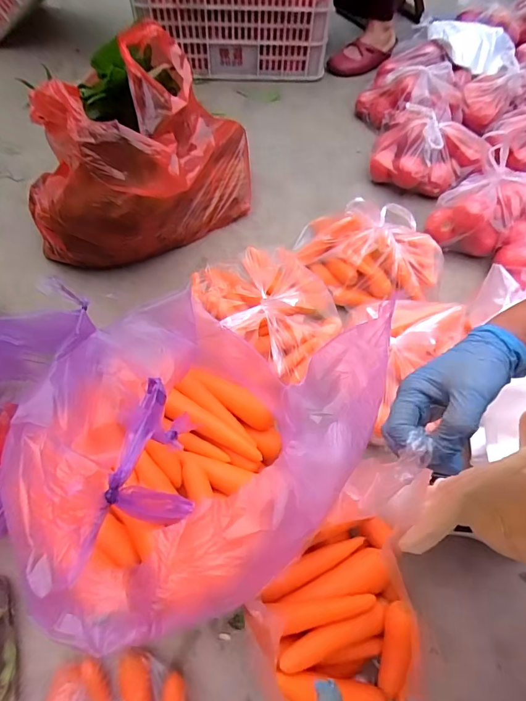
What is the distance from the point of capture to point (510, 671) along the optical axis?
0.494m

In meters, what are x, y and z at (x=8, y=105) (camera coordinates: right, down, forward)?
(-0.621, -0.597, 1.004)

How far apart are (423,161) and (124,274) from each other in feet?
2.152

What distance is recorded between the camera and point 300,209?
931mm

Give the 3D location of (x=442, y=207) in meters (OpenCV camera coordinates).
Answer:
(0.347, -0.277, 0.794)

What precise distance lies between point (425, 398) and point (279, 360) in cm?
31.6

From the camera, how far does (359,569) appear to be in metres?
0.485

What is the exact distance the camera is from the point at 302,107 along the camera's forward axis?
3.561 feet

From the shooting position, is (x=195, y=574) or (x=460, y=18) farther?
(x=460, y=18)

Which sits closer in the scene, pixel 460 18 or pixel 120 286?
pixel 120 286

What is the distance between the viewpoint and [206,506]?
0.940 ft

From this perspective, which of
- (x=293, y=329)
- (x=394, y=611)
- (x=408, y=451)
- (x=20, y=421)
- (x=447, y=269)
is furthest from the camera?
(x=447, y=269)

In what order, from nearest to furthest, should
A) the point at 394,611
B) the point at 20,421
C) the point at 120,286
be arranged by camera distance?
the point at 20,421 < the point at 394,611 < the point at 120,286

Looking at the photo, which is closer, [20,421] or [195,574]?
[195,574]

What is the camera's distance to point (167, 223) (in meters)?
0.724

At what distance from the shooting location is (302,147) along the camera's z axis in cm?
104.8

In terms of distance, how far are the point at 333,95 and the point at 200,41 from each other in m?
0.368

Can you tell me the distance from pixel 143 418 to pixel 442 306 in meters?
0.515

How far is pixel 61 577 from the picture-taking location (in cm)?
26.5

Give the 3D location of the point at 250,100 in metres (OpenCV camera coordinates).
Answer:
(-0.032, -0.675, 1.109)

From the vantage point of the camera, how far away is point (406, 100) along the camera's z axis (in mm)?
930

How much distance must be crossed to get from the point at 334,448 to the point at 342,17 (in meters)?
1.275

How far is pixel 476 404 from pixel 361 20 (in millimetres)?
1277
